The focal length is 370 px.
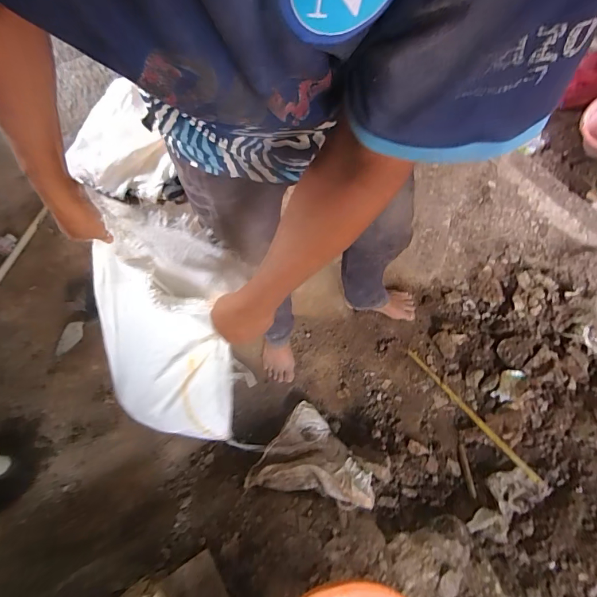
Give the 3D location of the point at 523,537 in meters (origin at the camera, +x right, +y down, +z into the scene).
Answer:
(0.504, 0.539, 0.871)

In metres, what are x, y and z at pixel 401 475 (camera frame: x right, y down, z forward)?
(0.257, 0.447, 0.954)

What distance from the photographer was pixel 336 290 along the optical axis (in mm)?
1269

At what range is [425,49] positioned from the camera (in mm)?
191

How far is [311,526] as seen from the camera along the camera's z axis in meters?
0.853

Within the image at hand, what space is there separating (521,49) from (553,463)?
40.92 inches

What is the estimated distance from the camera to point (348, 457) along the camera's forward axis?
3.096 ft

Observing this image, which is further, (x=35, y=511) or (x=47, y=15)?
(x=35, y=511)

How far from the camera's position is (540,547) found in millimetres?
854

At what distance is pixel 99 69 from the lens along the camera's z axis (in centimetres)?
131.1

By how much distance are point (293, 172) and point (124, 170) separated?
3.631 ft

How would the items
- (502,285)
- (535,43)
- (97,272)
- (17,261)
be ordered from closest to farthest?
(535,43)
(97,272)
(502,285)
(17,261)

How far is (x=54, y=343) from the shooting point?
47.38 inches

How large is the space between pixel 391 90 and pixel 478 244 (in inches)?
47.19

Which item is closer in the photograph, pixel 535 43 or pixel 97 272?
pixel 535 43

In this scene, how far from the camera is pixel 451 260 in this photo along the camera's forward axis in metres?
1.272

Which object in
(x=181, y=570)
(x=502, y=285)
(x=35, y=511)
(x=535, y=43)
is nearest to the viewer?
(x=535, y=43)

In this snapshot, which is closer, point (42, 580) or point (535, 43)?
point (535, 43)

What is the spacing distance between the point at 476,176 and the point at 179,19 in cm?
141.4

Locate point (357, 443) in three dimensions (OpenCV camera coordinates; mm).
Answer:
(155, 389, 1006)

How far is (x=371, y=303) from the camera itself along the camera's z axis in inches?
45.07

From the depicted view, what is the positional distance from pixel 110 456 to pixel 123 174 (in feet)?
3.329

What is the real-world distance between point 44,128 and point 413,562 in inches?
40.15
